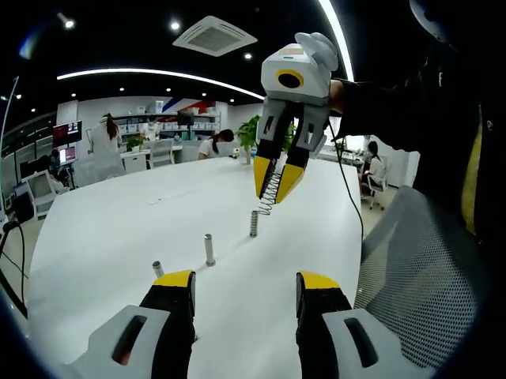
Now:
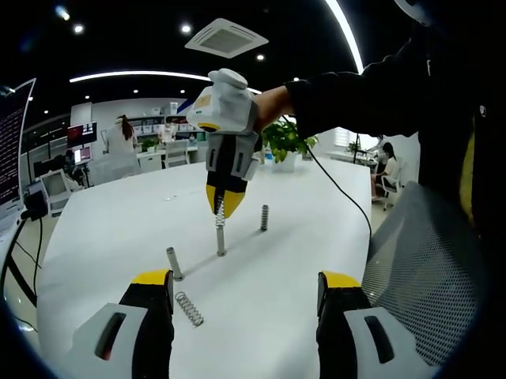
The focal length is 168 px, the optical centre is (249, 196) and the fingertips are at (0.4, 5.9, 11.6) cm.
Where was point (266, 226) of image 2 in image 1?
[256, 232]
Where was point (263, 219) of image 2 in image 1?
[253, 225]
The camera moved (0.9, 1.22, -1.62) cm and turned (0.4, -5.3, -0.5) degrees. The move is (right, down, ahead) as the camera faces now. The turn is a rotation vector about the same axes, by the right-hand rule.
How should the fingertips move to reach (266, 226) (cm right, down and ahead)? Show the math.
Match in image 1: (256, 232)
Lens distortion: small
With the camera's turn undone = (256, 232) rotated by (-0.4, 5.3, 0.5) degrees = (271, 234)
Shift in y = 234 - 226 = 8 px, too small to triangulate
Depth by eye ~ 36.6 cm
Right of the camera ~ 3.9 cm
Down from the camera ~ 6.6 cm
From the fingertips = (right, down, depth) - fingertips = (3.9, 6.6, 36.6) - (0.4, 5.9, 11.6) = (3.5, 0.7, 25.0) cm
Between the fingers? no
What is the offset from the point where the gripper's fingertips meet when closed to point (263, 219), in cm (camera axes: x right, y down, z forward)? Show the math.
Match in image 1: (253, 225)
Lens distortion: small
With the camera's turn undone = (253, 225) rotated by (-0.4, 5.3, 0.5) degrees = (268, 227)
Shift in y = 227 - 219 = 8 px, too small to triangulate
Depth by eye ~ 35.9 cm
Right of the camera = (x - centre x) * depth / focal length = (263 - 249) * 35.9 / 168 = 3.0 cm
Down from the camera = (y - centre y) * depth / focal length = (219 - 196) * 35.9 / 168 = 4.9 cm
From the fingertips = (right, down, depth) - fingertips = (3.0, 4.9, 35.9) - (0.4, 5.9, 11.6) = (2.6, -1.0, 24.3) cm
Between the fingers? no
